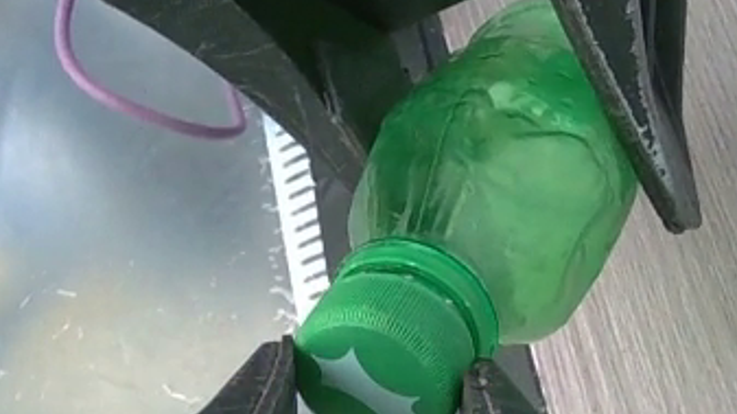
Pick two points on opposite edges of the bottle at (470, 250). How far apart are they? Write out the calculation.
Actual span ≈ 5.4 cm
Edge pixels: (374, 144), (546, 334)
Span in pixels = √((546 - 374)² + (334 - 144)²) = 256 px
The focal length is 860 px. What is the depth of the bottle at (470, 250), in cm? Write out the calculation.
Distance = focal length × actual span / span in pixels = 860 × 5.4 / 256 = 18.1 cm
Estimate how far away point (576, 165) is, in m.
0.173
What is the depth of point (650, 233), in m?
0.405
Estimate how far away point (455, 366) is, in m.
0.140
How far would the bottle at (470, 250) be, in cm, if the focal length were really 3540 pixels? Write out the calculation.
Distance = focal length × actual span / span in pixels = 3540 × 5.4 / 256 = 74.7 cm
